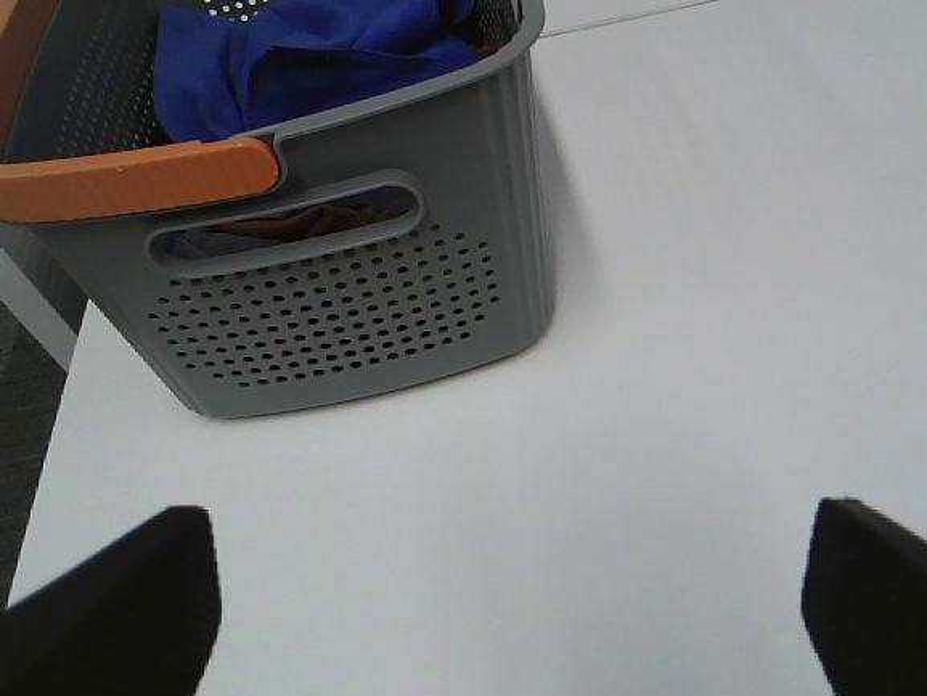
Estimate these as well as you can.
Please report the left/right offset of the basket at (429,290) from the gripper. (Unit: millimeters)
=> Estimate: 37 mm to the left.
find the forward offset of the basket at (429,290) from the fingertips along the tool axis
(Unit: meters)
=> Looks like 0.282 m.
